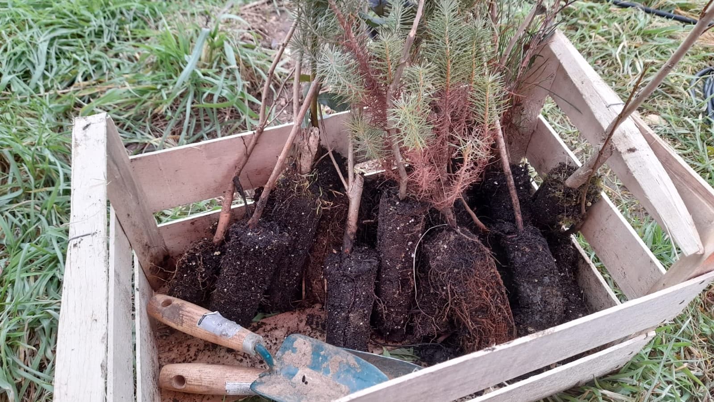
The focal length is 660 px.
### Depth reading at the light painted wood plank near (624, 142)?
Looks like 628mm.

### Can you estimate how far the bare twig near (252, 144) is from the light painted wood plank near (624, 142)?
Around 374mm.

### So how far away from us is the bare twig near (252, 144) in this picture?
It's about 703mm away.

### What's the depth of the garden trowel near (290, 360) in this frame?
Looks like 675mm.

